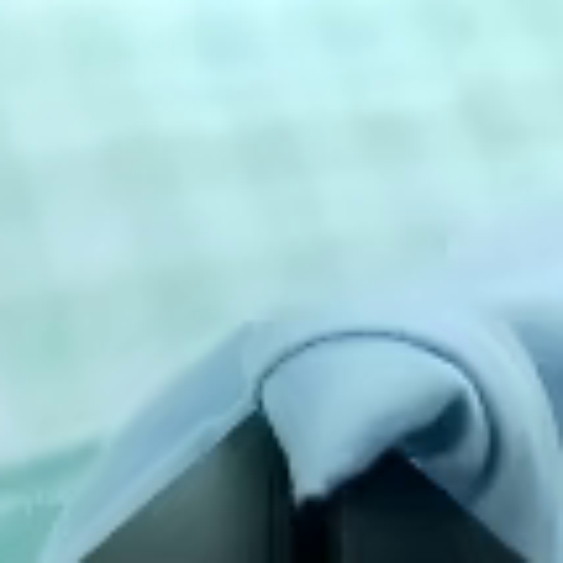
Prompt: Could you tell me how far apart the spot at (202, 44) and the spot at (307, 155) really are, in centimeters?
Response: They're about 8.5 cm apart.

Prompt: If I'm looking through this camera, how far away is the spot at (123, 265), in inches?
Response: 24.3 in, roughly.

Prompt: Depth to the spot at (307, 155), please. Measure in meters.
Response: 0.690 m, roughly.

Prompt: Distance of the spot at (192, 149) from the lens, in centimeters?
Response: The camera is 66.3 cm from the spot at (192, 149).

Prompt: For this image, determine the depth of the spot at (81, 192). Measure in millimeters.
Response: I'd estimate 628 mm.

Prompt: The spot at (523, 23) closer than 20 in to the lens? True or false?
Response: False.

